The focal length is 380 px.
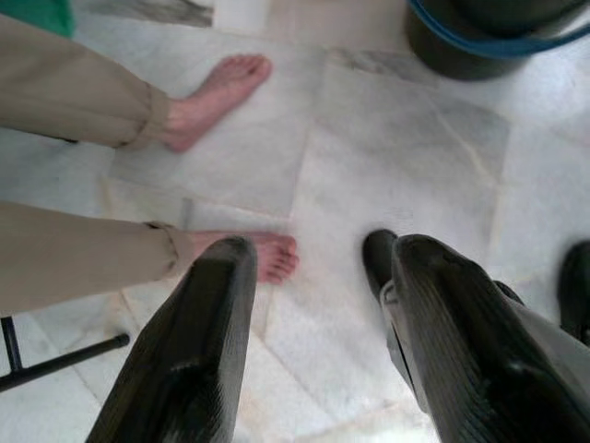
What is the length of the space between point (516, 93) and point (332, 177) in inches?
12.96

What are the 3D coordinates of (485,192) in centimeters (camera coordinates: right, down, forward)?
(30.2, -4.9, 60.7)

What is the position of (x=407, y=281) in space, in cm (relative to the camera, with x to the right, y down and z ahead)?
(2.6, 1.4, 8.9)

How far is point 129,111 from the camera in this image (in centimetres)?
53.5

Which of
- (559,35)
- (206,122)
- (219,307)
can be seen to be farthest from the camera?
(206,122)

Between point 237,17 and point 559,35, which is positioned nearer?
point 559,35

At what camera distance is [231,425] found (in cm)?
7.9

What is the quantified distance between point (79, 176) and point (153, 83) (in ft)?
0.842

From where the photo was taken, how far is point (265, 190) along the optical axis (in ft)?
2.225

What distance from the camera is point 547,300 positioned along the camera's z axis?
0.582 metres

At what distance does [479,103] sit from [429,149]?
11.0 centimetres

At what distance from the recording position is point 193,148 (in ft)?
2.339

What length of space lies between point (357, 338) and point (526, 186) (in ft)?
1.204

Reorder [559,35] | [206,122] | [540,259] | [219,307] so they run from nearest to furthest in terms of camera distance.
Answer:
[219,307] < [559,35] < [540,259] < [206,122]

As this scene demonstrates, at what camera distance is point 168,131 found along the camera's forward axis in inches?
24.71

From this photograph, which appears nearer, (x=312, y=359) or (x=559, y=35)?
(x=559, y=35)

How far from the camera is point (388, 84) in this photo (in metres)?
0.648

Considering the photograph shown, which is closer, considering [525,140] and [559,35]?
[559,35]

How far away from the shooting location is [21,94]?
0.397m

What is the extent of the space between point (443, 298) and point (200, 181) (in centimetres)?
67.7

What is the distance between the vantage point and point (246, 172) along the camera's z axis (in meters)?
0.688

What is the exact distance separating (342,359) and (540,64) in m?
0.584

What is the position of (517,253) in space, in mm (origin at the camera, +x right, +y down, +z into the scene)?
(346, 48, 593)
